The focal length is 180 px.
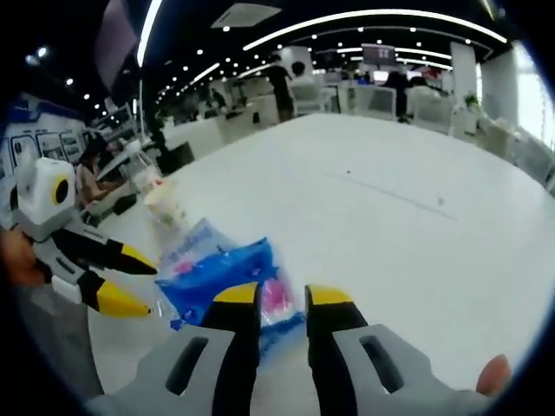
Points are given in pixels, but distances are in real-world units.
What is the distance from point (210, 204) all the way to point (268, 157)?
225mm

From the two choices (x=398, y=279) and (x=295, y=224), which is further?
(x=295, y=224)

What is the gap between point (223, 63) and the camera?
14.033 ft

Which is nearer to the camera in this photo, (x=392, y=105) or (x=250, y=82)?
(x=392, y=105)

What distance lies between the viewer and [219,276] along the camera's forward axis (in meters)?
0.153

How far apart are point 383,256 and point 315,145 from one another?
409 millimetres

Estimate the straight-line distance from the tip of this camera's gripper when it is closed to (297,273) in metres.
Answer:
0.075

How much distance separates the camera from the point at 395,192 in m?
0.281

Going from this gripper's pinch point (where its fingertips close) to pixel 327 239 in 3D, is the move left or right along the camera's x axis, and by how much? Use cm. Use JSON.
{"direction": "right", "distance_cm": 4.9}

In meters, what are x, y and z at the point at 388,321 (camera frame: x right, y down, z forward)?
(0.103, 0.112, 0.128)

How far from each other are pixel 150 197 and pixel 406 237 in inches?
15.50

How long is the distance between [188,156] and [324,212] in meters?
1.904

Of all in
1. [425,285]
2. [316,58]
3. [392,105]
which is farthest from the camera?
[316,58]

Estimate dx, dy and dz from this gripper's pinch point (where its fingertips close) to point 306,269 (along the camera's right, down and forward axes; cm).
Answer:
(1.8, 1.9, 7.3)

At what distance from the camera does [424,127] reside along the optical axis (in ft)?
4.350

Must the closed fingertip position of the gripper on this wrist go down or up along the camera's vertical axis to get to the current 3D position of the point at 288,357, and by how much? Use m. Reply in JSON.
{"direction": "down", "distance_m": 0.081}

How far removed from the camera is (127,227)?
33.8cm

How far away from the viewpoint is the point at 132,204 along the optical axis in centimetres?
43.3

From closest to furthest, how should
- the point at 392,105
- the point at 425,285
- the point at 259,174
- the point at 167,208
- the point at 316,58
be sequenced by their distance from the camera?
the point at 425,285 → the point at 167,208 → the point at 259,174 → the point at 392,105 → the point at 316,58

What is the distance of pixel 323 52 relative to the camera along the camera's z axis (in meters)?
2.337

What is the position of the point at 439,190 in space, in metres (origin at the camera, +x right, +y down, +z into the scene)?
(0.309, -0.028, 0.261)

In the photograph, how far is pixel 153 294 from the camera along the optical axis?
0.620 ft

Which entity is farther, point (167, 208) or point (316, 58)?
point (316, 58)

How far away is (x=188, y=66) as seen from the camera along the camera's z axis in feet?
12.226

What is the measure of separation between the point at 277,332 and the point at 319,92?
279.3 centimetres

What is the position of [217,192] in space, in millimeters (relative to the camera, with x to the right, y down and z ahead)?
(-139, -25, 385)

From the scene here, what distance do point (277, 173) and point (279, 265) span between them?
241 millimetres
